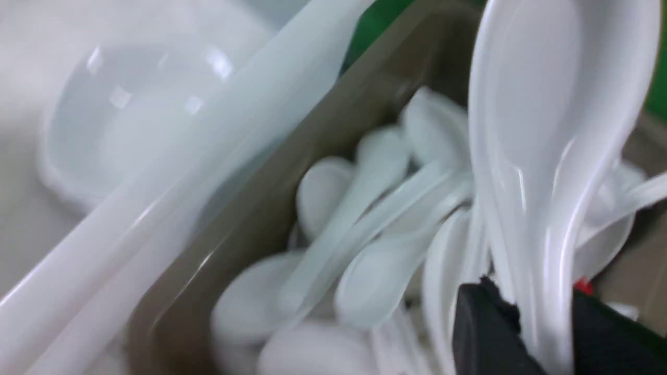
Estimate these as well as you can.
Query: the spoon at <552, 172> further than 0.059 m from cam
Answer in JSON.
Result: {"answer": true}
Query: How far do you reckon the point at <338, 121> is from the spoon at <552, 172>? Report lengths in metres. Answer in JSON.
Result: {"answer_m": 0.206}
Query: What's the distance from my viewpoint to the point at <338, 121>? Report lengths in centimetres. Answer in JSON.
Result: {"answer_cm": 29.0}
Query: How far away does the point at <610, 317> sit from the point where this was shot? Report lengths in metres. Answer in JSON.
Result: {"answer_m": 0.091}
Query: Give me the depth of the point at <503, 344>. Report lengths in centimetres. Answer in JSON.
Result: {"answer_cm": 8.6}
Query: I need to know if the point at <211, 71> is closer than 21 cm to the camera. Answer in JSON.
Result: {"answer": false}
